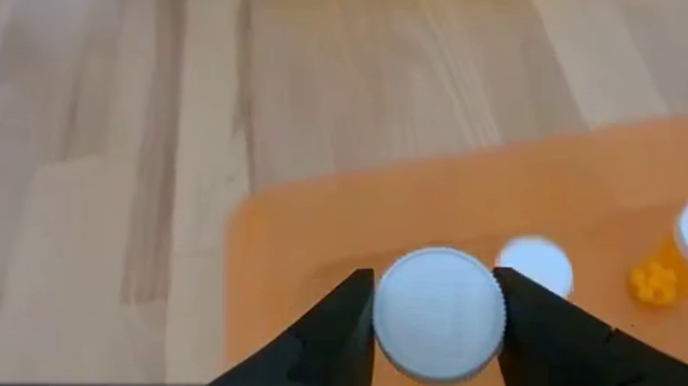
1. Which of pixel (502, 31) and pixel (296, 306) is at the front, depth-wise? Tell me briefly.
Checking pixel (502, 31) against pixel (296, 306), the one with less depth is pixel (296, 306).
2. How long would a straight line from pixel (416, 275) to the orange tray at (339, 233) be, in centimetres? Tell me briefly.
The segment joining pixel (416, 275) and the orange tray at (339, 233) has a length of 15.7 cm.
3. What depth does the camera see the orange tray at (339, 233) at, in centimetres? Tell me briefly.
The camera is separated from the orange tray at (339, 233) by 24.9 cm.
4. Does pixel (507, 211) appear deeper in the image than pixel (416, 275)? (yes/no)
yes
